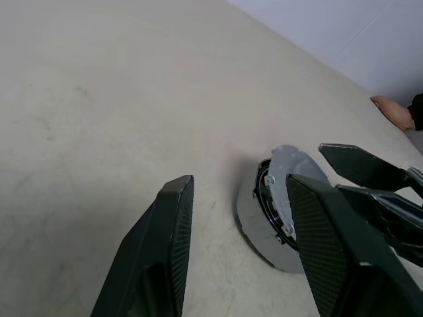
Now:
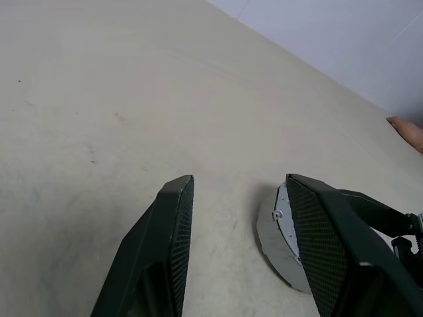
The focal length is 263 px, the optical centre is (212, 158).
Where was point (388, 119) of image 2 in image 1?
[371, 98]
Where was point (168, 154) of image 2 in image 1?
[138, 130]
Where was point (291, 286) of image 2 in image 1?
[273, 267]
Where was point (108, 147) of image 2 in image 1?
[67, 122]
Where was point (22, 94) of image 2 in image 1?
out of view
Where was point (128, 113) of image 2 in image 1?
[93, 86]
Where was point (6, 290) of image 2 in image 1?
out of view
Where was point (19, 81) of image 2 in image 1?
out of view
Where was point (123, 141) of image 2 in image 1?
[86, 116]
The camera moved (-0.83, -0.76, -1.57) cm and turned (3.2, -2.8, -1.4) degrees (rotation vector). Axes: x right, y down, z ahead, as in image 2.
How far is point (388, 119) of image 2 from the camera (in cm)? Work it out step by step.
Match in image 1: (371, 98)
Lens distortion: small
Corrected for the turn = (371, 98) rotated by (-3.2, 2.8, 1.4) degrees = (389, 116)
Disparity in y = 116 − 119 = -3 px, too small to triangulate
Depth by eye ≈ 81.0 cm
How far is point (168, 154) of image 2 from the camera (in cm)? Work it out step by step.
Match in image 1: (138, 130)
Lens distortion: small
Corrected for the turn = (138, 130) rotated by (-3.2, 2.8, 1.4) degrees = (153, 143)
Disparity in x = 153 − 168 = -15 px
Pixels from centre = 153 − 212 = -59 px
Depth = (focal length × move right − pixels from centre × move ahead) / disparity = (263 × (-0.83) − (-59) × (-1.57)) / (-15) = (-218.29 − 92.63) / (-15) = -310.92 / (-15) = 20.7 cm
